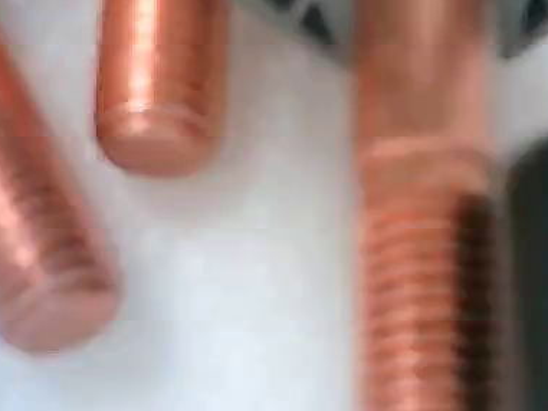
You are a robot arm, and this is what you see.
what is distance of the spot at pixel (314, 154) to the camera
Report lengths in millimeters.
It's about 100 millimeters away.
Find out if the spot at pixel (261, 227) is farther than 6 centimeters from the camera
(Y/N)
Y
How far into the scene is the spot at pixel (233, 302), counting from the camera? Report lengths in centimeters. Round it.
Approximately 12 centimeters.
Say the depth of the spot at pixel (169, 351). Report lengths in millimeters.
It's about 125 millimeters away.
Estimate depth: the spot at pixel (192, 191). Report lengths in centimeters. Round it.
I'd say 11 centimeters.
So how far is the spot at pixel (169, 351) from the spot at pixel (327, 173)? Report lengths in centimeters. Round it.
It comes to 5 centimeters.
